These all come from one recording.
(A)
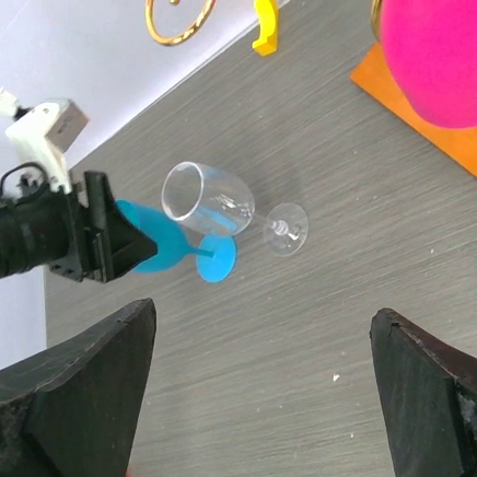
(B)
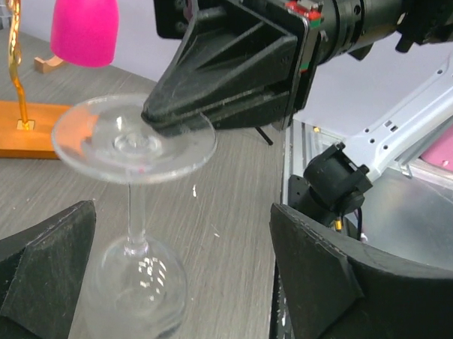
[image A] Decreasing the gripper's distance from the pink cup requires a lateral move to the right.
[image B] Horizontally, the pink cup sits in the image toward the left.
